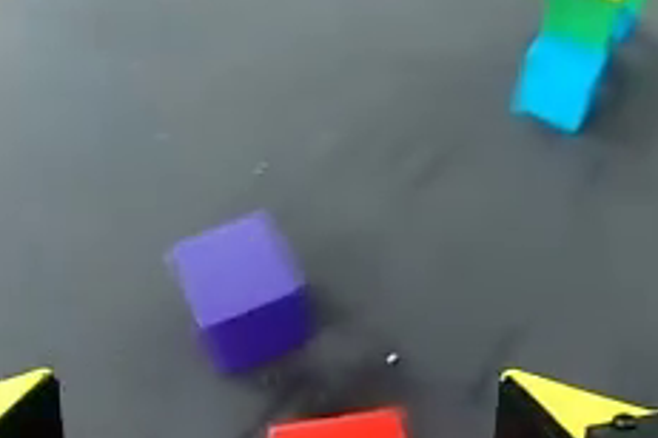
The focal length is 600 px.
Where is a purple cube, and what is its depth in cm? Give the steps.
Position in the image: (235, 268)
Edges: (218, 228), (273, 357)
Size in the image = √((273 − 218)² + (357 − 228)²) = 140 px
Real size ≈ 4.1 cm
Distance from the camera = focal length × real size / size in the image = 600 × 4.1 / 140 = 17.6 cm
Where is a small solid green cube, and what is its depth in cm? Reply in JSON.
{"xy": [582, 18], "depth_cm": 21.6}
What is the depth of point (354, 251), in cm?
20.2
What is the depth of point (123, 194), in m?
0.227
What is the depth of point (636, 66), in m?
0.268
